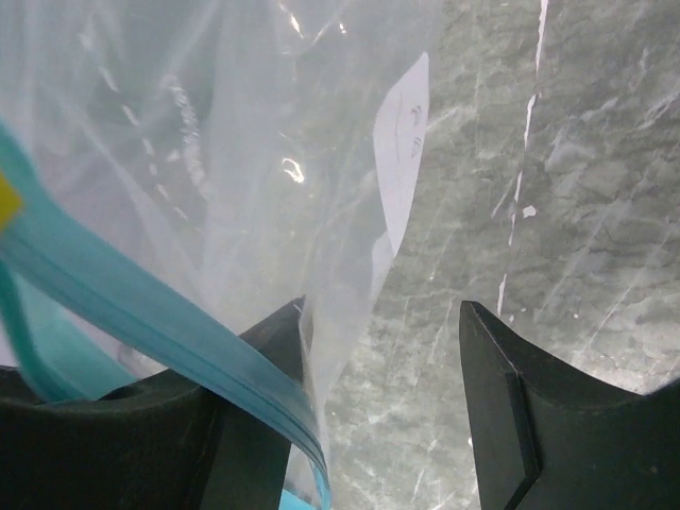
Along the direction of approach, how far does the white label located at [401, 149] lie ahead of the tips (millimetres)?
=> 169
what sideways move puts the gripper in line with the white label located at [401, 149] (millimetres)?
=> right by 3
